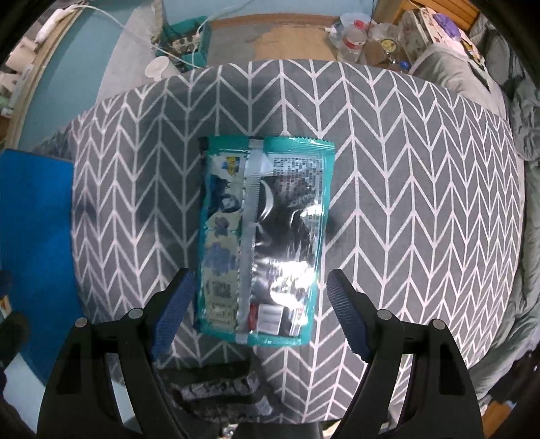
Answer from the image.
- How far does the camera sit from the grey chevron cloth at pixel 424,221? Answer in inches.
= 5.5
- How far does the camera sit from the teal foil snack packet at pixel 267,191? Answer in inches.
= 5.1
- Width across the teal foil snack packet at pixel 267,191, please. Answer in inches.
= 3.3
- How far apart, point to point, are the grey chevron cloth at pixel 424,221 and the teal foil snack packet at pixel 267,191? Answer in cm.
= 13.9
